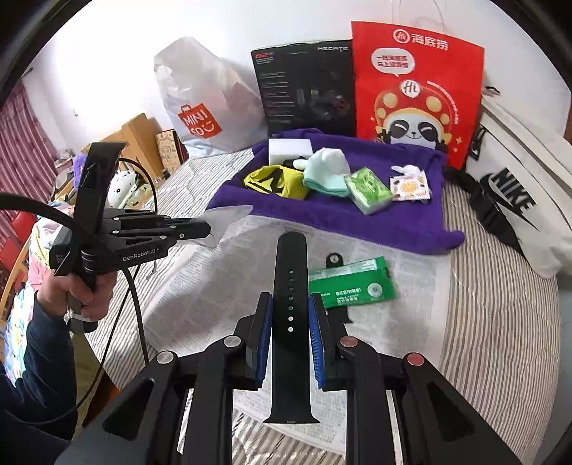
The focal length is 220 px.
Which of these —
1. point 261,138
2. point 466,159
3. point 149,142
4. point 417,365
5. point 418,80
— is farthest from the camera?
point 149,142

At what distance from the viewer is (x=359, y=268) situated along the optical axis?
257 millimetres

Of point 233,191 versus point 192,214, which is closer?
point 233,191

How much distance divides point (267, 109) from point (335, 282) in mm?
409

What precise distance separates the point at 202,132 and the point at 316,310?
0.487 meters

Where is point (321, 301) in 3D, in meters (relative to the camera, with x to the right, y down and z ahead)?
(0.016, 0.030, 0.110)

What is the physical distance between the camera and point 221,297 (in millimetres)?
265

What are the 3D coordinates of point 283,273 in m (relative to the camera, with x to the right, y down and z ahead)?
(-0.005, 0.019, 0.134)

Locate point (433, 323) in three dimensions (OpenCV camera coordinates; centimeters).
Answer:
(16.0, 9.0, 19.7)

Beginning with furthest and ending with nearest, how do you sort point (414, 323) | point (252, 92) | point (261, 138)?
1. point (261, 138)
2. point (252, 92)
3. point (414, 323)

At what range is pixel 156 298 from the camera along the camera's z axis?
276 mm

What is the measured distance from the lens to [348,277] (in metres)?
0.250

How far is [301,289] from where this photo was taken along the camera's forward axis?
12.7 cm

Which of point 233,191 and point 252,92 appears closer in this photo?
point 233,191

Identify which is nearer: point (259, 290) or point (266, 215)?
point (259, 290)

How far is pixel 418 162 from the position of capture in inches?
13.16

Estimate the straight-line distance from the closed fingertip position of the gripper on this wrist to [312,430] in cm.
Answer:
14.6

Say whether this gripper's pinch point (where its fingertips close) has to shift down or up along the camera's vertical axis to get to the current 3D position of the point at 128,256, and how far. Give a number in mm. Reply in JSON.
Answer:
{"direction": "up", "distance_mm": 25}

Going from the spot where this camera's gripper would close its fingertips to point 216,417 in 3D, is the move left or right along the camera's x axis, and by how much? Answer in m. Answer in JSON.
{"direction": "left", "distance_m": 0.021}

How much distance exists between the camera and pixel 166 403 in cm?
4.6

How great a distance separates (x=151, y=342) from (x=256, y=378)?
0.257 meters

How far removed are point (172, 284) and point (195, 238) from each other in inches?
4.41

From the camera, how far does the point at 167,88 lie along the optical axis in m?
0.322

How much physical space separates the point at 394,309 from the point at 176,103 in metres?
0.546

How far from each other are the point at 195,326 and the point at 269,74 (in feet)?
1.560

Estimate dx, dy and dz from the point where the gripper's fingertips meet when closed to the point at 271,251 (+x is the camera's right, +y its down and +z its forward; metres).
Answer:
(-0.028, -0.026, 0.169)

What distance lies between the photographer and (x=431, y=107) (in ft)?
0.869
